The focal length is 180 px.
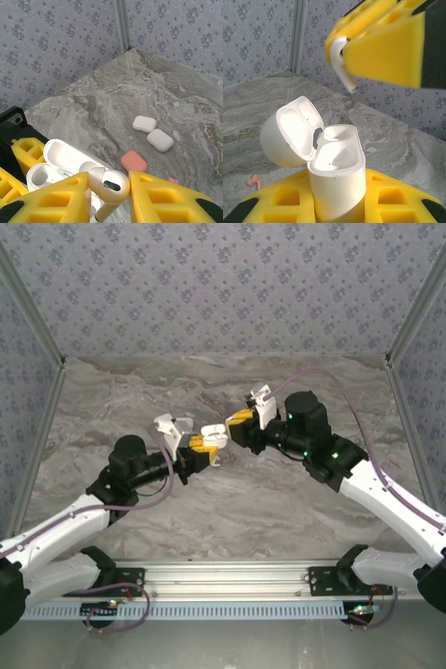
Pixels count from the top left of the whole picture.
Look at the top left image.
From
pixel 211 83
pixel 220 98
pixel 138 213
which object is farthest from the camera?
pixel 211 83

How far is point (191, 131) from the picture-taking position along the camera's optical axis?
1.489 ft

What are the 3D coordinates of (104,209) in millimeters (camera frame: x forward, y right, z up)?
(93, -4, -50)

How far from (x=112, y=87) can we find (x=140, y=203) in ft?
1.95

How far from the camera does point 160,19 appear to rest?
64.8 centimetres

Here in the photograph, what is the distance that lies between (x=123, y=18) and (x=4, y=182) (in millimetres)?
797

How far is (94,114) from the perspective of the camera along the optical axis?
1.844ft

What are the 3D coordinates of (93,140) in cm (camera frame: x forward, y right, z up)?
(49.4, -5.0, -7.9)

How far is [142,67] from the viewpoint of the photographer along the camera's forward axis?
0.69m

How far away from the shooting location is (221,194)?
13.57 inches

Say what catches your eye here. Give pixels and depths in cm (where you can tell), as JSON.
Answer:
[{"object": "white stemmed earbud", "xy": [109, 186], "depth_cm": 8.0}, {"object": "small red earbud", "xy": [173, 180]}, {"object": "salmon-red case", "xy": [134, 160], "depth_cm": 40.6}]

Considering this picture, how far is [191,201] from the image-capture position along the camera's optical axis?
0.203 feet

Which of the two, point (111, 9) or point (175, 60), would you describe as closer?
point (175, 60)

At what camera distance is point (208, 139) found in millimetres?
430

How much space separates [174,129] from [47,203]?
0.44 m

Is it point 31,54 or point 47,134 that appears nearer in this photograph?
point 47,134

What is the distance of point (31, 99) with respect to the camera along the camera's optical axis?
712mm

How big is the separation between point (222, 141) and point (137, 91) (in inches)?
11.06
